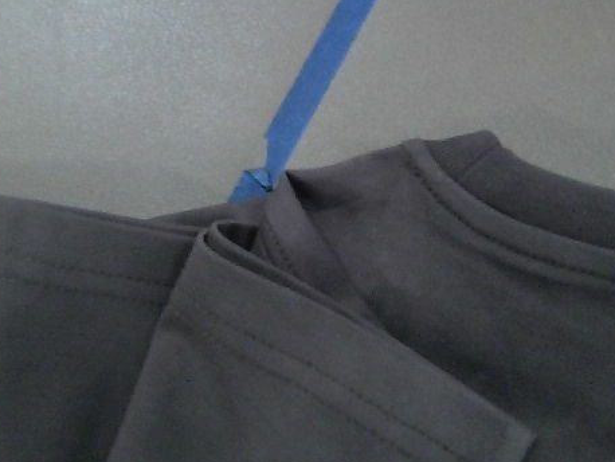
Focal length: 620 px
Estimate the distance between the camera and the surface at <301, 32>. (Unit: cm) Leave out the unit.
18.9
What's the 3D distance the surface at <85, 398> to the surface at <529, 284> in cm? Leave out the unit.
12.6
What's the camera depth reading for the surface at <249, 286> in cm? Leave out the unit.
16.1
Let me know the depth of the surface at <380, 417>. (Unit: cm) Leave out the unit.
15.8
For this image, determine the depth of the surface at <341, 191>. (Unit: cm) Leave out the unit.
17.5
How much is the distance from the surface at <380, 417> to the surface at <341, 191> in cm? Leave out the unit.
6.2
